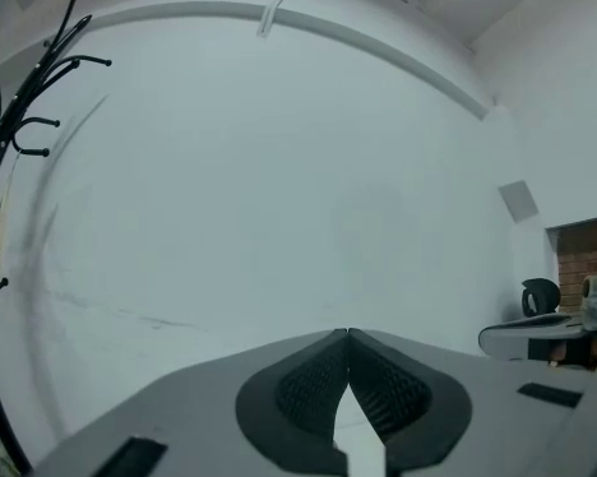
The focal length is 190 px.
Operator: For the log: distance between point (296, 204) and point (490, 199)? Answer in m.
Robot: 0.901 m
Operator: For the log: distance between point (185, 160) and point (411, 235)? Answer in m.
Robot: 0.642 m
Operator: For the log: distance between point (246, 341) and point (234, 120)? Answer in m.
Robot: 0.540 m
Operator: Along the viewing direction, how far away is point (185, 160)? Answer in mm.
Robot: 441 mm
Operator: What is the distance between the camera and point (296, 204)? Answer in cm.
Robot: 46.6 cm
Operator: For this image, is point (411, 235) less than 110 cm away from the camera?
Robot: yes
